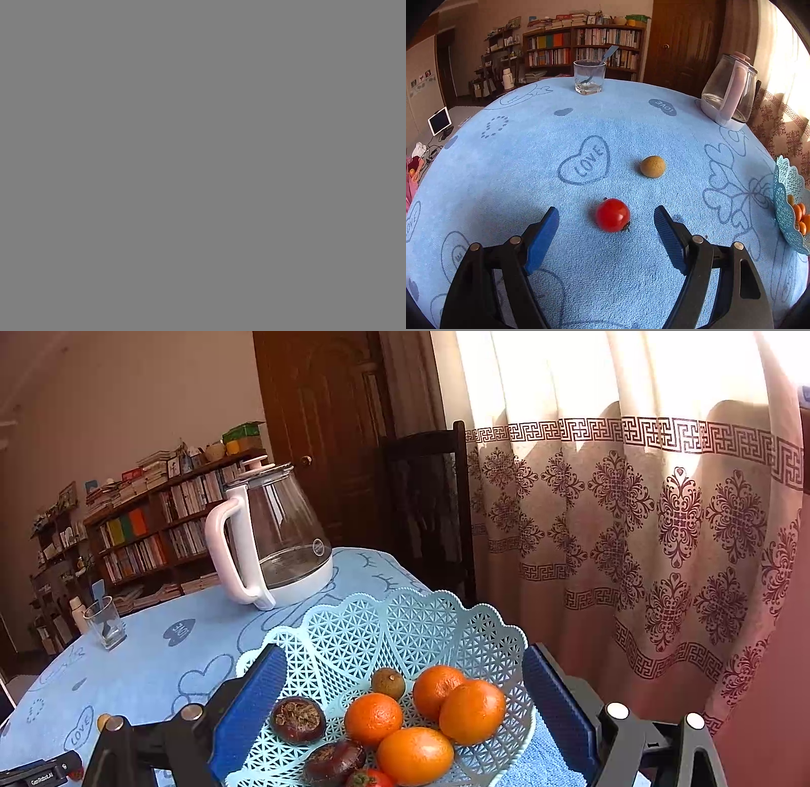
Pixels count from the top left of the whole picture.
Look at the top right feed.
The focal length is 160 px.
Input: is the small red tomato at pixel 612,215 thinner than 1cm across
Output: nope
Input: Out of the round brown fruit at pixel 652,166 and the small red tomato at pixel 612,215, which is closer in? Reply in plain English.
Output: The small red tomato is nearer the lens.
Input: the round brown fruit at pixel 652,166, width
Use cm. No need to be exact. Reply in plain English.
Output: The round brown fruit at pixel 652,166: about 3cm.
